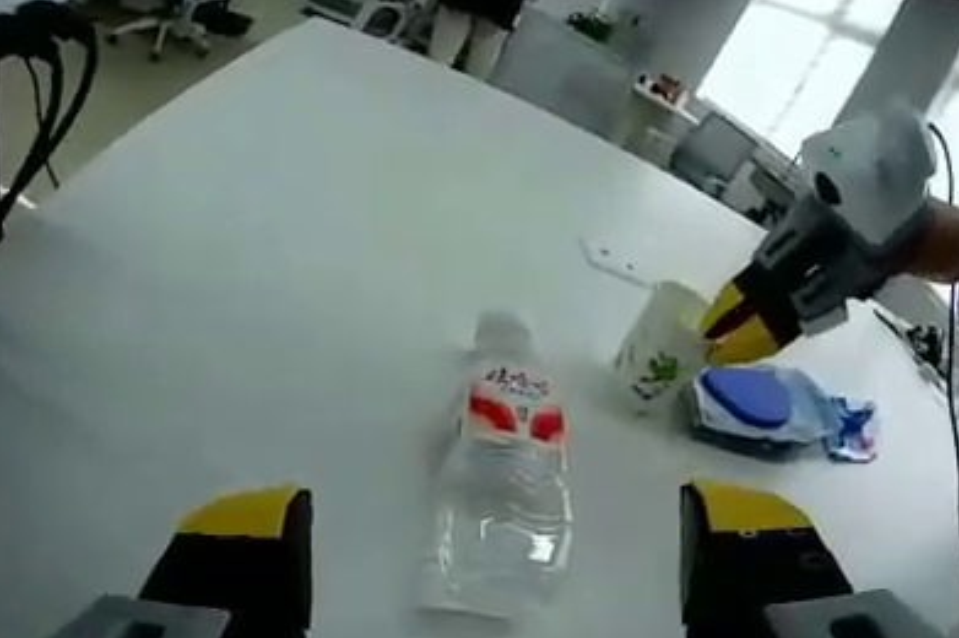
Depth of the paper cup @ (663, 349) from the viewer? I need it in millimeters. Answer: around 332 millimeters
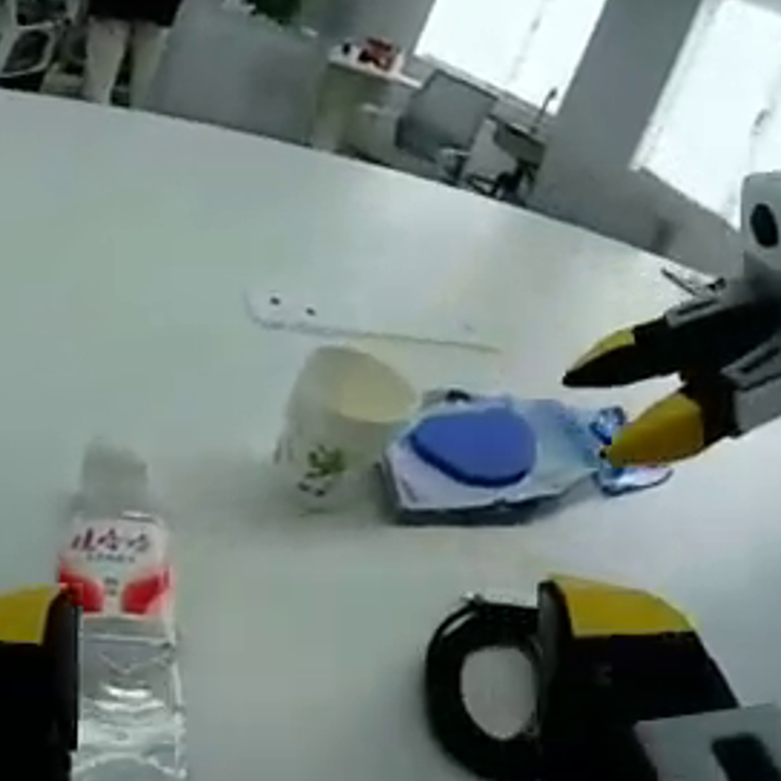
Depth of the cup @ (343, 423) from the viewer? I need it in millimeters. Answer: around 314 millimeters
